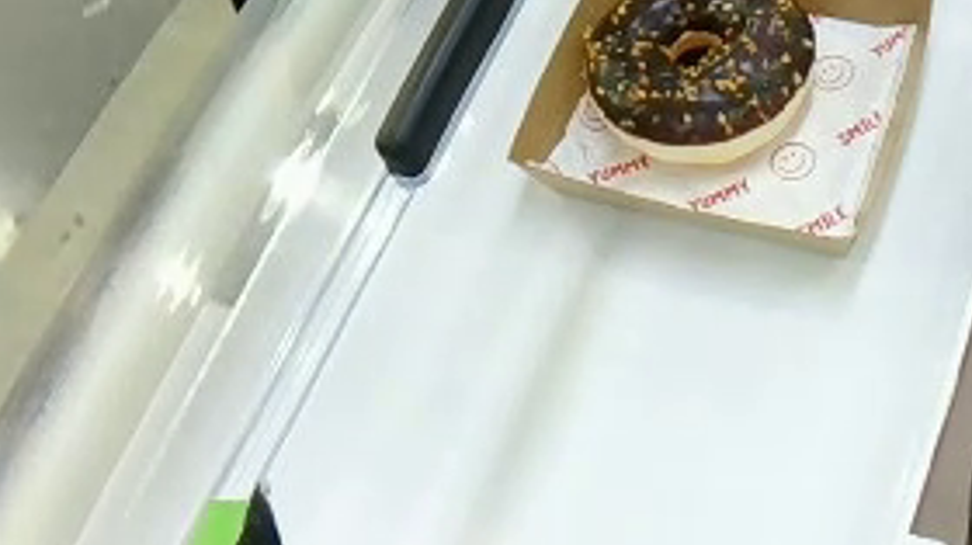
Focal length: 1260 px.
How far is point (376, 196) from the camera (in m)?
0.307
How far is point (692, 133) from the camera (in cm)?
47.7
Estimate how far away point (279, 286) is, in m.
0.305
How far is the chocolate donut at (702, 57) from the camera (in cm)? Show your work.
Real span ≈ 8.8 cm
Edges: (588, 64), (810, 64)
Span in pixels = 810 − 588 = 222 px
Depth = focal length × real span ÷ span in pixels = 1260 × 8.8 ÷ 222 = 49.9 cm
